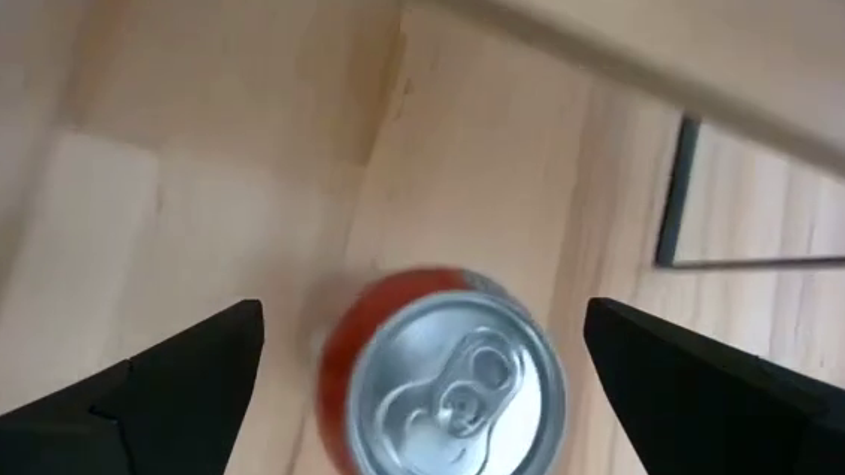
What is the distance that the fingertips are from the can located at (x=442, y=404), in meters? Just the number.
0.022
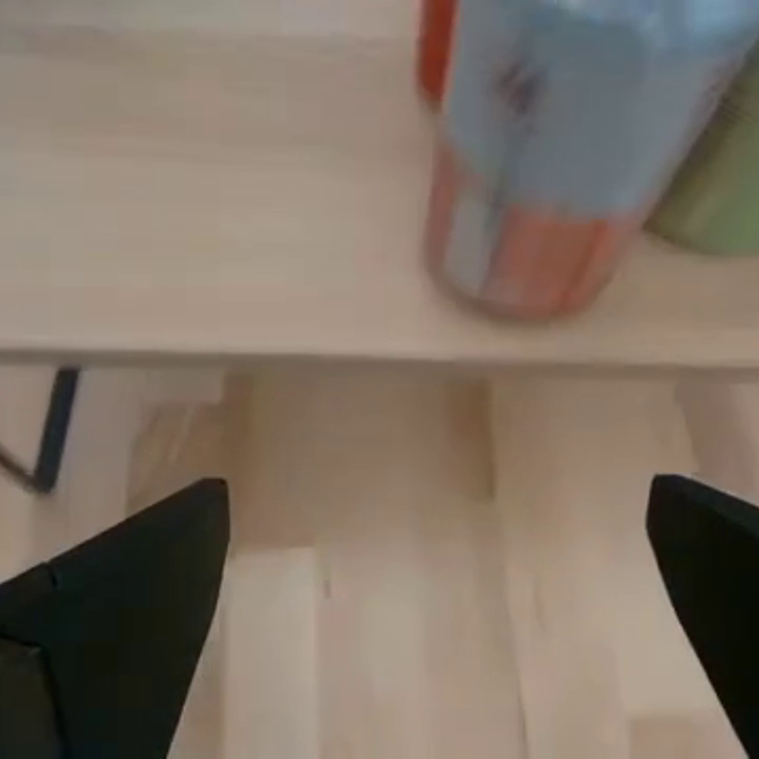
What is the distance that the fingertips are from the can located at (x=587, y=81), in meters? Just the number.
0.090
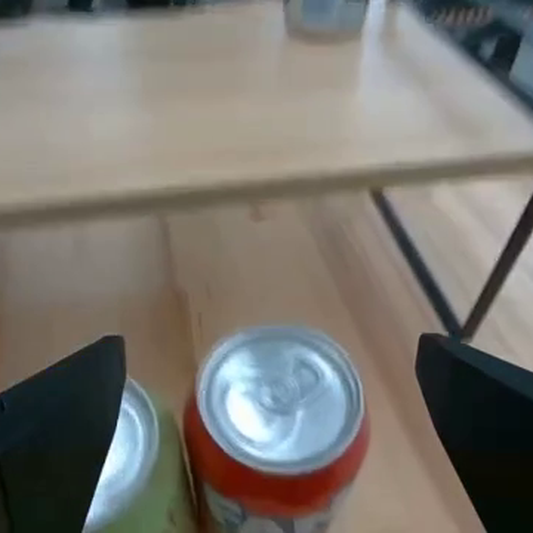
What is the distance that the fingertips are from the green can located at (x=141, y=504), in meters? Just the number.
0.073
